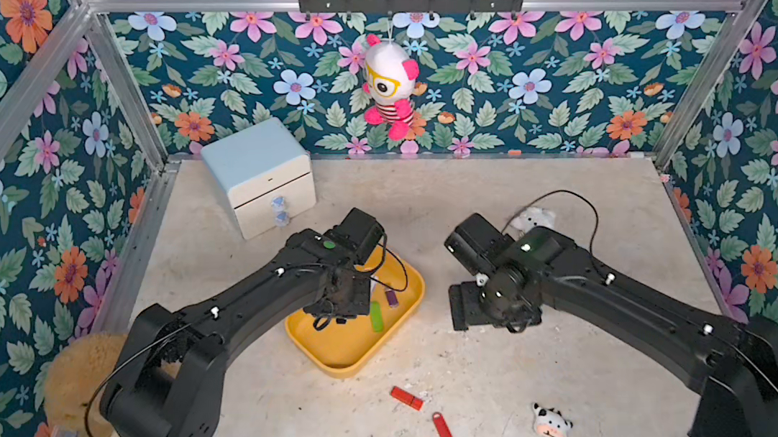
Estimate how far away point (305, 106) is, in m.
1.165
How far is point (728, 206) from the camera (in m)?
1.040
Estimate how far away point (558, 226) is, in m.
1.092
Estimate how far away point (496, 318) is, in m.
0.743
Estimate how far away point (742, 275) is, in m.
1.006
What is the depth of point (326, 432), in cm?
84.7
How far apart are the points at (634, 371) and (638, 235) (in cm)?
30.7
